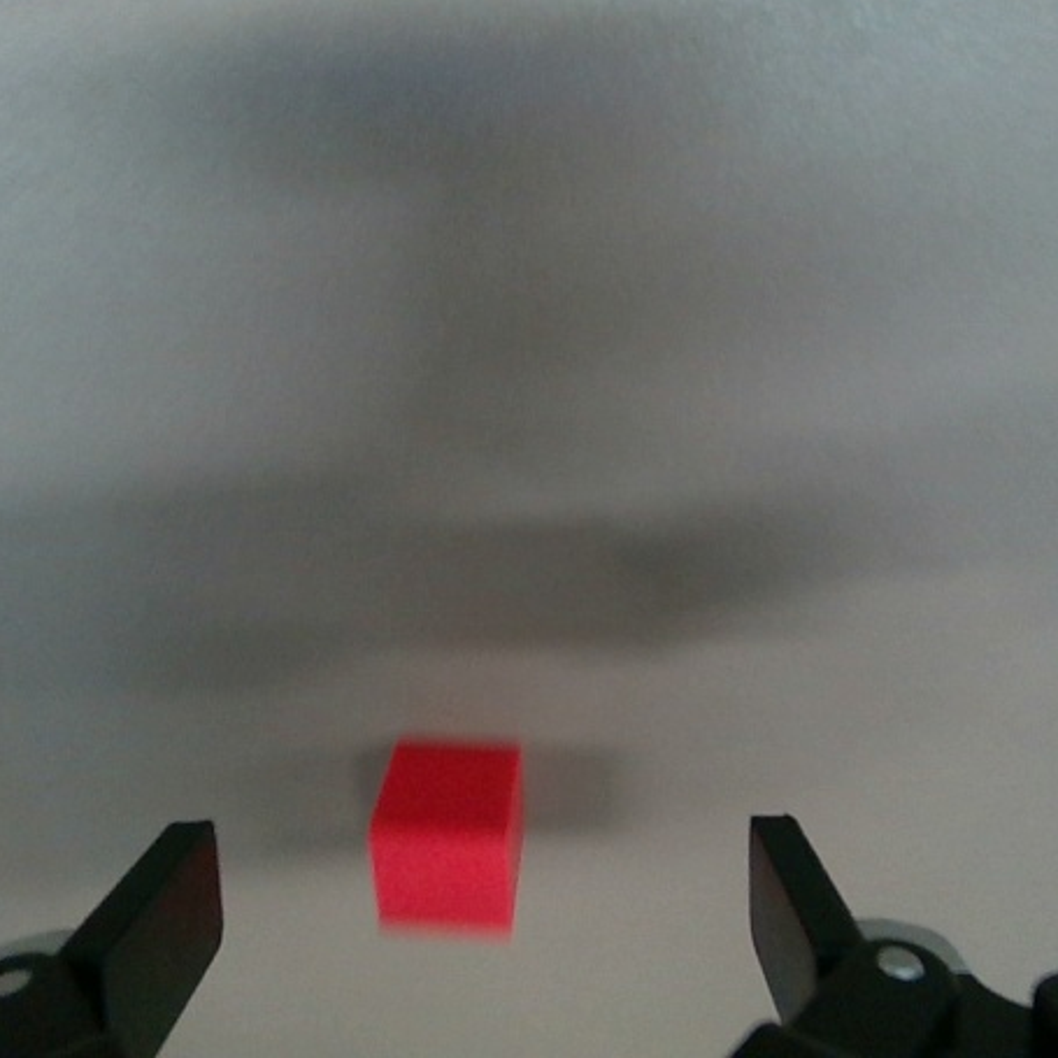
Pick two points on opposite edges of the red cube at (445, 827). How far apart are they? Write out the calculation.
Physical span: about 4.5 cm
Opposite edges: (439, 934), (451, 739)
Apparent span = sqrt((451 - 439)^2 + (934 - 739)^2) = 195 px
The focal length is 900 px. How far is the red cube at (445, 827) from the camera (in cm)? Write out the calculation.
Distance from the camera = focal length * physical span / apparent span = 900 * 4.5 / 195 = 20.8 cm
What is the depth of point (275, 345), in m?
0.18
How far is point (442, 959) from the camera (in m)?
0.26
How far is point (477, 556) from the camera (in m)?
0.20
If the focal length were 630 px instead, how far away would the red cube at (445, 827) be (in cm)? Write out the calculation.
Distance from the camera = focal length * physical span / apparent span = 630 * 4.5 / 195 = 14.5 cm
